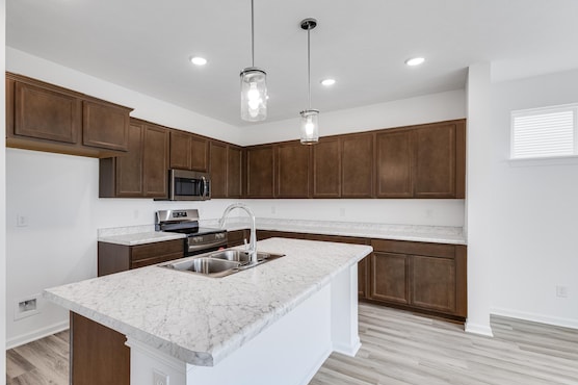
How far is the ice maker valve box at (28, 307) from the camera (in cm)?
288.3
